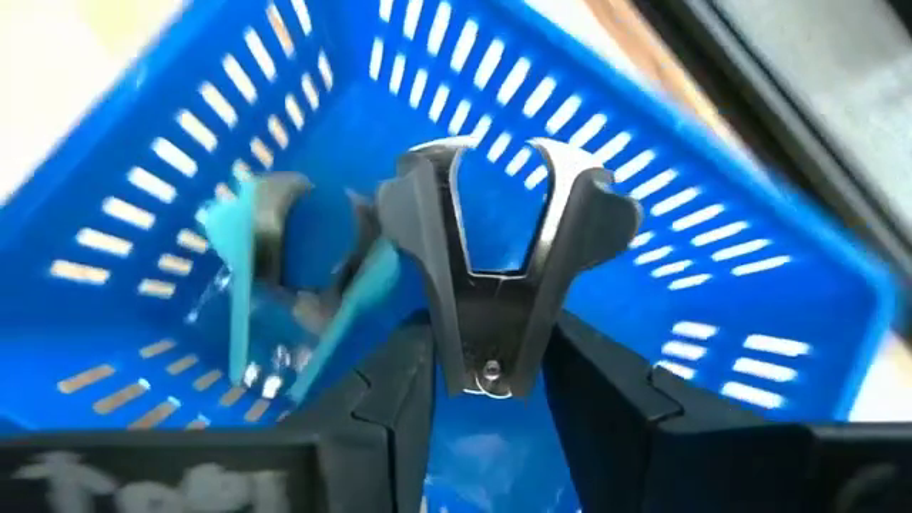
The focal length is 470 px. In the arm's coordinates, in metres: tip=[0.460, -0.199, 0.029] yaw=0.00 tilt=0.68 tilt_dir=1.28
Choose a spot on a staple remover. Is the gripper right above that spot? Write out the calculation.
Staple remover: at (492, 317)
Where the gripper would land: (497, 333)
Offset right in the picture: about -0.006 m
Offset up in the picture: about 0.001 m
Picture right, in the arm's axes = (cos(yaw), sin(yaw)) = (cos(0.00), sin(0.00)) = (1.000, 0.000)
Picture up, in the arm's axes = (-sin(yaw), cos(yaw)) = (0.000, 1.000)
Move = offset right * picture right + offset up * picture up = -0.006 * (1.000, 0.000) + 0.001 * (0.000, 1.000) = (-0.006, 0.001) m
New position = tip + move = (0.460, -0.199) + (-0.006, 0.001) = (0.454, -0.198) m
Distance to move = sqrt((-0.006)^2 + 0.001^2) = 0.006 m
Lined up (within 0.02 m)? 0.006 < 0.02, so yes
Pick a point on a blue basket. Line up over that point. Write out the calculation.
Blue basket: at (741, 271)
Where the gripper would land: (497, 333)
Offset right in the picture: about 0.074 m
Offset up in the picture: about 0.019 m
Picture right, in the arm's axes = (cos(yaw), sin(yaw)) = (cos(0.00), sin(0.00)) = (1.000, 0.000)
Picture up, in the arm's axes = (-sin(yaw), cos(yaw)) = (0.000, 1.000)
Move = offset right * picture right + offset up * picture up = 0.074 * (1.000, 0.000) + 0.019 * (0.000, 1.000) = (0.074, 0.019) m
New position = tip + move = (0.460, -0.199) + (0.074, 0.019) = (0.534, -0.180) m
Distance to move = sqrt(0.074^2 + 0.019^2) = 0.076 m
Lined up to begin with (within 0.02 m)? 0.076 >= 0.02, so no
